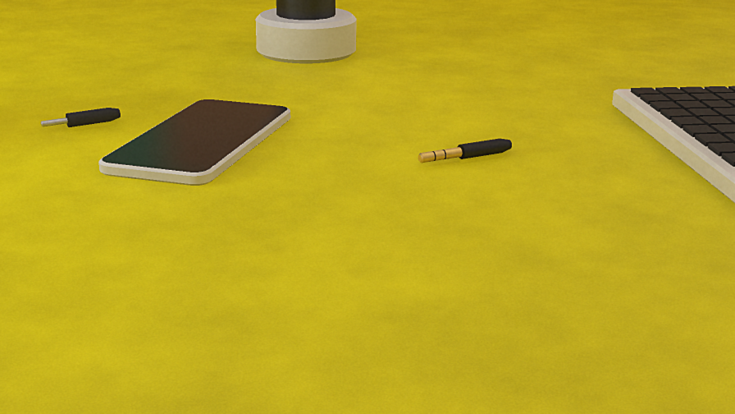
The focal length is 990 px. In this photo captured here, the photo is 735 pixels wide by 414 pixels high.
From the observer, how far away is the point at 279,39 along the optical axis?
857 millimetres

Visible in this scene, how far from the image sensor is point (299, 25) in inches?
33.46

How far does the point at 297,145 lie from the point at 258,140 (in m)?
0.025

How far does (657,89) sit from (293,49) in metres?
0.309

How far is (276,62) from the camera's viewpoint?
0.868 metres

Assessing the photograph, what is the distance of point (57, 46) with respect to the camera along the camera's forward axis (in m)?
0.914

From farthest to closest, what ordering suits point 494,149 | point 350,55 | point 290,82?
point 350,55
point 290,82
point 494,149

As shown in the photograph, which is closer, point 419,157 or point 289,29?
point 419,157

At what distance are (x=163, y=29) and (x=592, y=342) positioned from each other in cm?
69.2

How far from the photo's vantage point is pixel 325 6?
0.867 m

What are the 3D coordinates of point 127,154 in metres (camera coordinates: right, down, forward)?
(-0.147, -0.032, 0.606)

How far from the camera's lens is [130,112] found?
717mm

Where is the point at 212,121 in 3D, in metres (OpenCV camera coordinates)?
(-0.106, -0.058, 0.672)

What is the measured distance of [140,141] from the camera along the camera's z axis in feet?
2.062

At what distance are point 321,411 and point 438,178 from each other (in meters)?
0.258

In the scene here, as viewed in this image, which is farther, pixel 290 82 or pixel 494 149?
pixel 290 82

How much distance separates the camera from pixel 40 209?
0.543m

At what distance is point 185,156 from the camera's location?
0.603m

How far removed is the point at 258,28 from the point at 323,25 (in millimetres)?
62

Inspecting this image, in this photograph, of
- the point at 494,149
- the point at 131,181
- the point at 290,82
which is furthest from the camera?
the point at 290,82

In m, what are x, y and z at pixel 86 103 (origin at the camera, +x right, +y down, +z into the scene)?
(-0.210, -0.078, 0.739)

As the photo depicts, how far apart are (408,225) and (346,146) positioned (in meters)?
0.137
